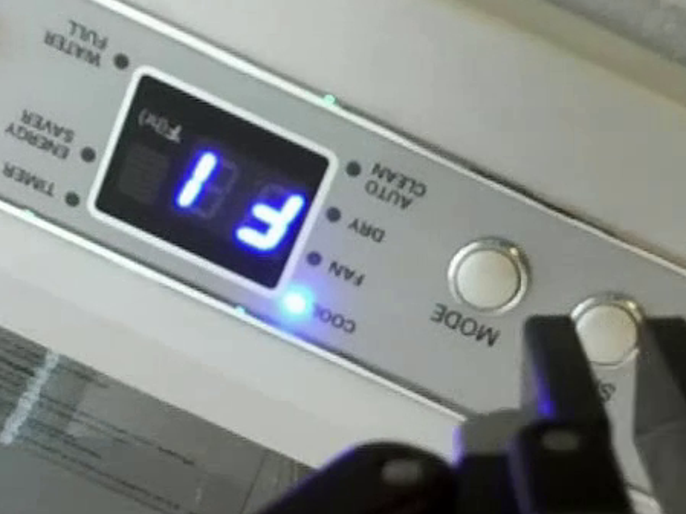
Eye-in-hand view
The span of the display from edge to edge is 41 mm.
